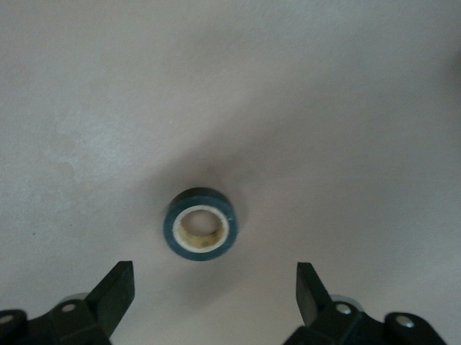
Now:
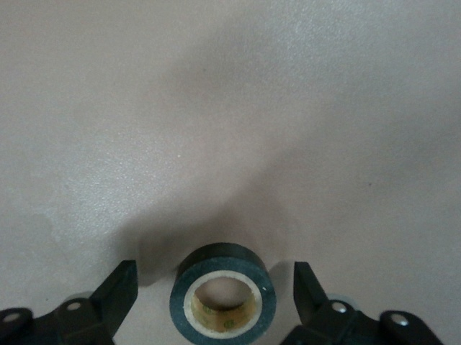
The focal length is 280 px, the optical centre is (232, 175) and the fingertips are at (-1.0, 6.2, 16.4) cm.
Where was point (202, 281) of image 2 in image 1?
[186, 212]
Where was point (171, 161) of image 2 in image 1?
[164, 125]
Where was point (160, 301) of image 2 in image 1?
[156, 226]
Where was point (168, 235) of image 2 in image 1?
[162, 180]
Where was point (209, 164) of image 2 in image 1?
[194, 129]
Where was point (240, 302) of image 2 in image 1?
[212, 228]
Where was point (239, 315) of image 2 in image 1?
[212, 238]
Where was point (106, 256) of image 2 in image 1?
[115, 194]
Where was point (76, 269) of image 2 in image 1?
[92, 204]
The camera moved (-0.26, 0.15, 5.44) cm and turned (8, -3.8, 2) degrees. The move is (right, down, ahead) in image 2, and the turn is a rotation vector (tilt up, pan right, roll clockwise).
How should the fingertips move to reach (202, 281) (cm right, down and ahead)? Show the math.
In image 1: (186, 212)
Lens distortion: small
Corrected for the turn = (186, 212) rotated by (-8, 3.8, -2) degrees = (206, 254)
Shift in y = 254 − 281 = -27 px
Pixels from centre = 254 − 175 = 79 px
Depth = (focal length × move down − pixels from centre × move ahead) / shift = (280 × 0.15 − 79 × 5.44) / (-27) = (42 − 429.76) / (-27) = -387.76 / (-27) = 14.4 cm
Right of the camera = (x − centre x) × depth / focal length = (202 − 232) × 14.4 / 280 = -1.5 cm
Down from the camera = (y − centre y) × depth / focal length = (281 − 175) × 14.4 / 280 = 5.5 cm
Offset = (right, down, depth) − fingertips = (-1.5, 5.5, 14.4) − (-1.0, 6.2, 16.4) = (-0.5, -0.7, -2.0) cm
If I closed now, would that point be between the fingertips? yes
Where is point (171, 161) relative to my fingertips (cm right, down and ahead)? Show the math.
In image 1: (164, 125)
Lens distortion: small, but there's too little parallax to triangulate reliably
Depth ≈ 14.4 cm
Right of the camera = (x − centre x) × depth / focal length = (171 − 232) × 14.4 / 280 = -3.1 cm
Down from the camera = (y − centre y) × depth / focal length = (161 − 175) × 14.4 / 280 = -0.7 cm
Offset = (right, down, depth) − fingertips = (-3.1, -0.7, 14.4) − (-1.0, 6.2, 16.4) = (-2.1, -6.9, -2.0) cm
If I closed now, would that point be between the fingertips? no
